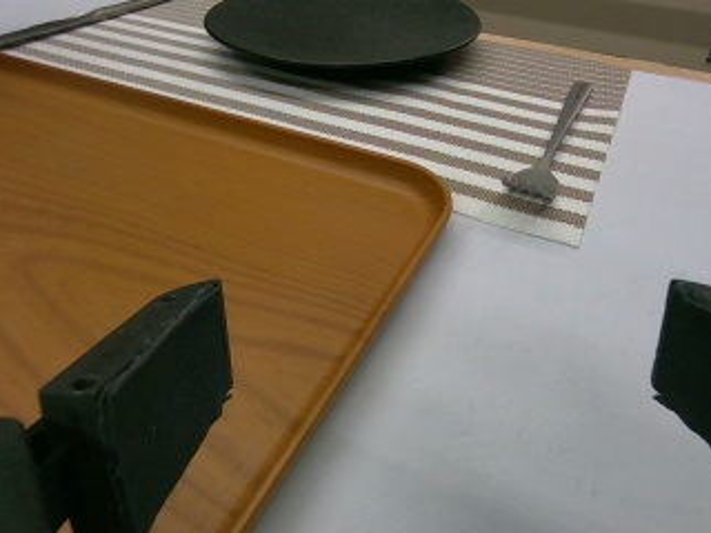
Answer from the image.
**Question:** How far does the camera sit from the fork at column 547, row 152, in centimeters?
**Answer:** approx. 25.6 cm

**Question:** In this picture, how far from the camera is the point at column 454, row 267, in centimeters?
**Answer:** approx. 19.4 cm

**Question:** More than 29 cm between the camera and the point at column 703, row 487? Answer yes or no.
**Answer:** no

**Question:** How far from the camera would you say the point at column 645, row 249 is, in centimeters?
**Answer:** approx. 20.0 cm

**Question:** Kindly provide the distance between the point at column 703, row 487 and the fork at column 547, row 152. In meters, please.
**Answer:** approx. 0.181 m

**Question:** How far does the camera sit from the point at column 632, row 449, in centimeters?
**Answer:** approx. 13.5 cm

